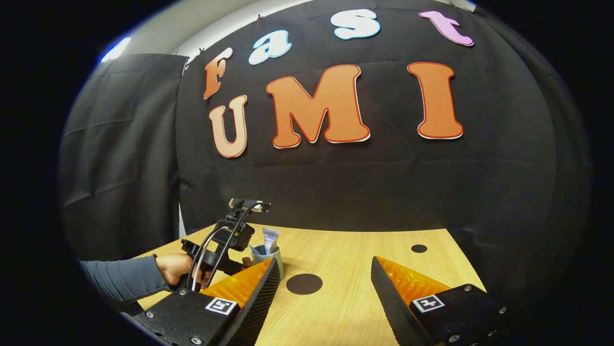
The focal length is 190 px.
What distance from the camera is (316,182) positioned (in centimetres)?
63.1

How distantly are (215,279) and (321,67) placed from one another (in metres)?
0.81

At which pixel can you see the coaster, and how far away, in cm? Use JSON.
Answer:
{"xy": [304, 284], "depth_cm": 35.2}

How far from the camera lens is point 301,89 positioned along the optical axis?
1.847 ft

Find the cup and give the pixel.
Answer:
[266, 254]

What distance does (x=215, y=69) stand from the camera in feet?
2.45

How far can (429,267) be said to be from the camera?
32.0 centimetres

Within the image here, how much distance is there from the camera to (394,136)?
1.560ft

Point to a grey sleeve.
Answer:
[120, 277]

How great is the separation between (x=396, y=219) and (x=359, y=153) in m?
0.28

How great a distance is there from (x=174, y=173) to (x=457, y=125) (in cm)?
130.2

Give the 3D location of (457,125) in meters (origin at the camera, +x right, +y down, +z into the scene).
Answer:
(0.434, -0.171, 0.373)

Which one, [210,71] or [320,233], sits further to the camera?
[210,71]

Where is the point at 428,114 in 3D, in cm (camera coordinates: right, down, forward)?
(34.4, -20.0, 41.0)

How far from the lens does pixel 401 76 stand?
1.361 feet

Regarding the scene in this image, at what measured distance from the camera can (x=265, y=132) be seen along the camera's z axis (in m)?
0.67

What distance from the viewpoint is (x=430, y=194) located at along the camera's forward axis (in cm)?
47.1

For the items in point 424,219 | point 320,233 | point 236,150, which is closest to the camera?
point 424,219

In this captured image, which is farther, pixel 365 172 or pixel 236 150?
pixel 236 150

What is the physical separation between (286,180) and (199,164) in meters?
0.56
